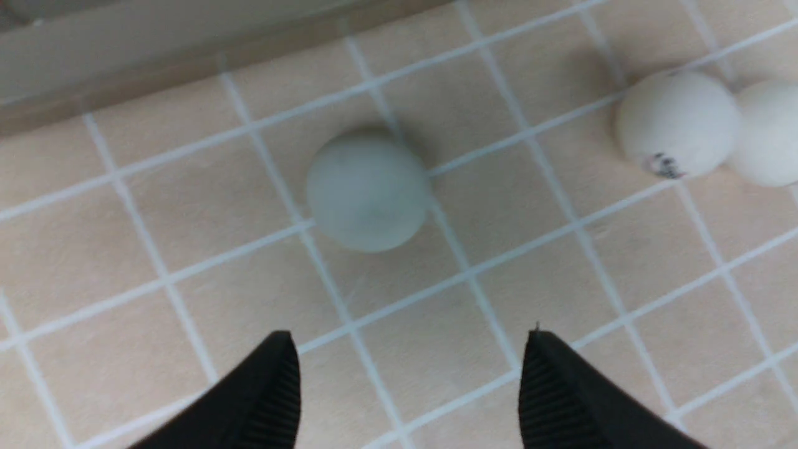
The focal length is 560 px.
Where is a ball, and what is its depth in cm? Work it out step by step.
Position in the image: (677, 119)
Edges: (674, 73), (682, 176)
Apparent size = sqrt((682 - 674)^2 + (176 - 73)^2) = 103 px
Actual size ≈ 3.4 cm
Depth = focal length * actual size / apparent size = 560 * 3.4 / 103 = 18.5 cm
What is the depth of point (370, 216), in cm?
16.1
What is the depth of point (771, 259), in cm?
22.1
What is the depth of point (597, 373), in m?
0.10
